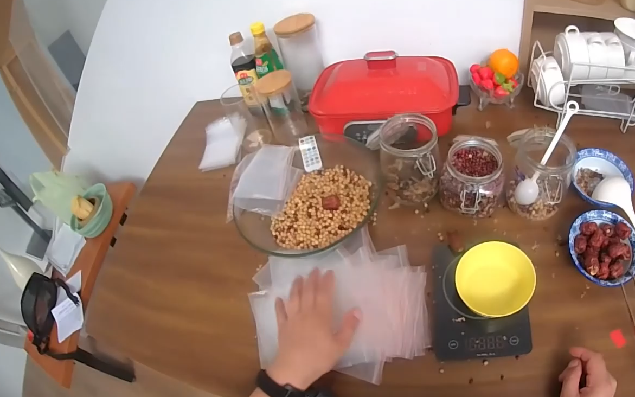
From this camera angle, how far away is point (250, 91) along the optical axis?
0.831 m

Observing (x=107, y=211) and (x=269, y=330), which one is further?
(x=107, y=211)

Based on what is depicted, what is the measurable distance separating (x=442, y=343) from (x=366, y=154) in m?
0.385

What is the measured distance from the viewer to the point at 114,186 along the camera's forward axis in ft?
4.641

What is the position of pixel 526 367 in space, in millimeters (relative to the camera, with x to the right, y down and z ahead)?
(282, 256, 368)

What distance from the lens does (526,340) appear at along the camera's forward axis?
38.2 centimetres

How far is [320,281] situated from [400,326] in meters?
0.140

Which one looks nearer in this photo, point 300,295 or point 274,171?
point 300,295

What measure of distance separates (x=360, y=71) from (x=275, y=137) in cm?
26.6

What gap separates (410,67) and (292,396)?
64.9 centimetres

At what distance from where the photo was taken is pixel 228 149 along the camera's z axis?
0.801 meters

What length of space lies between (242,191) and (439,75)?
18.82 inches

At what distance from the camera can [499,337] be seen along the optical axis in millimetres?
398

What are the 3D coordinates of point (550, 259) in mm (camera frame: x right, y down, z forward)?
(376, 110, 447)

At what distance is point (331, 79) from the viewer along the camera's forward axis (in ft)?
2.376

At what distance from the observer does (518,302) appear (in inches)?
15.90

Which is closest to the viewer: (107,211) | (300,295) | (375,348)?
(375,348)

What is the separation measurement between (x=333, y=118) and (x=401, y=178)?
215 millimetres

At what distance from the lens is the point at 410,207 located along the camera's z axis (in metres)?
0.593

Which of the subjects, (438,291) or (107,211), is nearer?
(438,291)

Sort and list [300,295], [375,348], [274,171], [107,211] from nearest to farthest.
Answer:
[375,348], [300,295], [274,171], [107,211]

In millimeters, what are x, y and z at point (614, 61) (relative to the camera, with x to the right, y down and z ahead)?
(575, -276, 424)

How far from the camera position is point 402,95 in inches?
24.50
